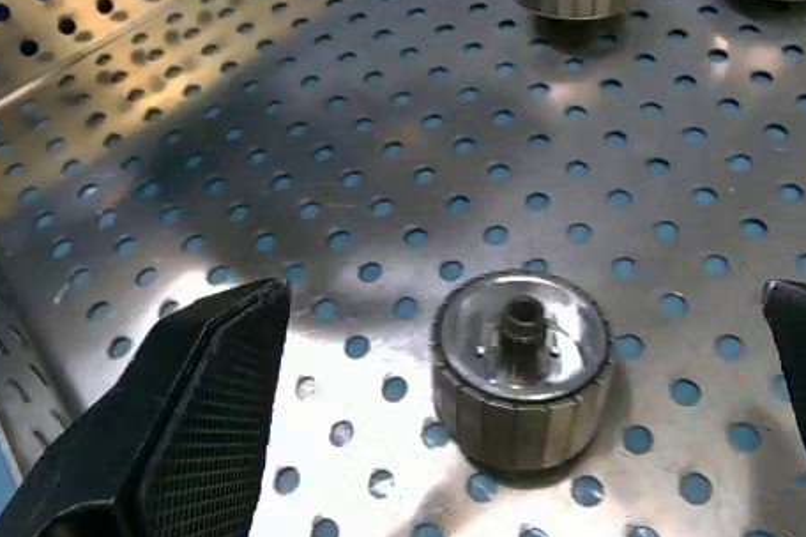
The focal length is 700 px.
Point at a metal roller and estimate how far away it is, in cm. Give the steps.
Position in the image: (520, 340)
Opposite edges: (523, 272), (523, 468)
Span in the image = 468 - 272 = 196 px
True span ≈ 3.6 cm
Distance from the camera = focal length * true span / span in the image = 700 * 3.6 / 196 = 12.9 cm
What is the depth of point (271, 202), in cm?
19.1
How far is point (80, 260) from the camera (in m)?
0.19
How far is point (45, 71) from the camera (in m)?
0.24
